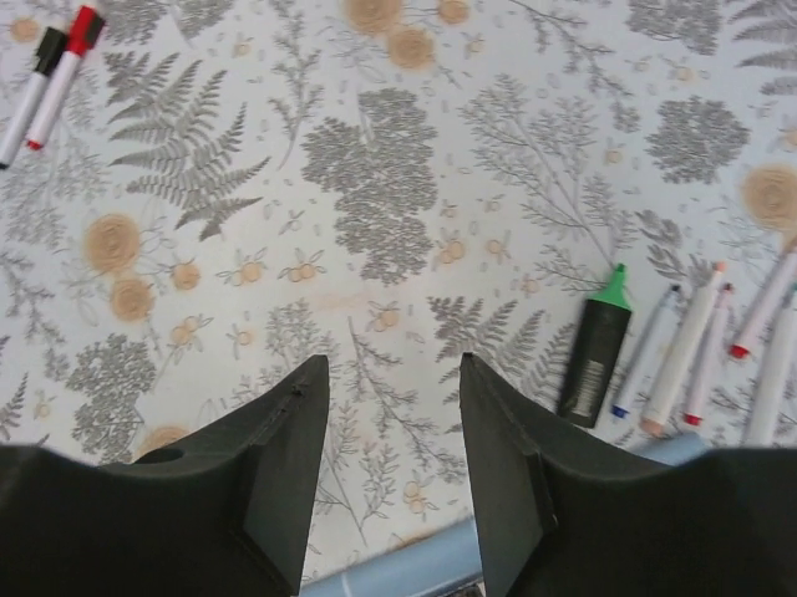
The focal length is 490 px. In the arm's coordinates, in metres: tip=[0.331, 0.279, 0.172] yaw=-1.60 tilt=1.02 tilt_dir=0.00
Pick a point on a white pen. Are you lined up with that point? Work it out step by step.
White pen: at (668, 384)
Going straight down, the gripper lands at: (409, 372)
Gap right in the image ~ 0.152 m
Gap up in the image ~ -0.007 m
Image right, in the arm's axes = (cos(yaw), sin(yaw)) = (cos(-1.60), sin(-1.60)) = (-0.029, -1.000)
Image up, in the arm's axes = (-sin(yaw), cos(yaw)) = (1.000, -0.029)
Move = gap right * image right + gap up * image up = 0.152 * (-0.029, -1.000) + (-0.007) * (1.000, -0.029) = (-0.011, -0.152) m
Goal = tip + move = (0.331, 0.279) + (-0.011, -0.152) = (0.320, 0.127) m
Distance to move = sqrt((-0.011)**2 + (-0.152)**2) = 0.152 m
Lined up (within 0.02 m)? 0.152 >= 0.02, so no
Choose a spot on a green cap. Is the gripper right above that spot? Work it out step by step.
Green cap: at (610, 295)
Going straight down, the gripper lands at: (409, 372)
Gap right in the image ~ 0.119 m
Gap up in the image ~ 0.045 m
Image right, in the arm's axes = (cos(yaw), sin(yaw)) = (cos(-1.60), sin(-1.60)) = (-0.029, -1.000)
Image up, in the arm's axes = (-sin(yaw), cos(yaw)) = (1.000, -0.029)
Move = gap right * image right + gap up * image up = 0.119 * (-0.029, -1.000) + 0.045 * (1.000, -0.029) = (0.042, -0.120) m
Goal = tip + move = (0.331, 0.279) + (0.042, -0.120) = (0.373, 0.159) m
Distance to move = sqrt(0.042**2 + (-0.120)**2) = 0.127 m
Lined up (within 0.02 m)? 0.127 >= 0.02, so no
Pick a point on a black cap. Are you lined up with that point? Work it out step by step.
Black cap: at (54, 42)
Going straight down, the gripper lands at: (409, 372)
Gap right in the image ~ -0.243 m
Gap up in the image ~ 0.221 m
Image right, in the arm's axes = (cos(yaw), sin(yaw)) = (cos(-1.60), sin(-1.60)) = (-0.029, -1.000)
Image up, in the arm's axes = (-sin(yaw), cos(yaw)) = (1.000, -0.029)
Move = gap right * image right + gap up * image up = -0.243 * (-0.029, -1.000) + 0.221 * (1.000, -0.029) = (0.228, 0.237) m
Goal = tip + move = (0.331, 0.279) + (0.228, 0.237) = (0.559, 0.516) m
Distance to move = sqrt(0.228**2 + 0.237**2) = 0.329 m
Lined up (within 0.02 m)? 0.329 >= 0.02, so no
